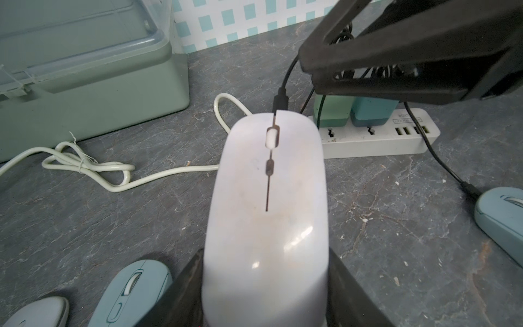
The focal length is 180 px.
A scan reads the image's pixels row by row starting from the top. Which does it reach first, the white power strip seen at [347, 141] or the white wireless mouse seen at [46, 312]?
the white power strip
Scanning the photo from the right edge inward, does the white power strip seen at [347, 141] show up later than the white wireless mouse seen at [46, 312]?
no
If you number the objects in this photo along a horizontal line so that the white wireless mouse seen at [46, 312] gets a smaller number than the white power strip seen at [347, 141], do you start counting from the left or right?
left
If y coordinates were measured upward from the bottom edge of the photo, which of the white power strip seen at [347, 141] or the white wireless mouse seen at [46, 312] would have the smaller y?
the white wireless mouse
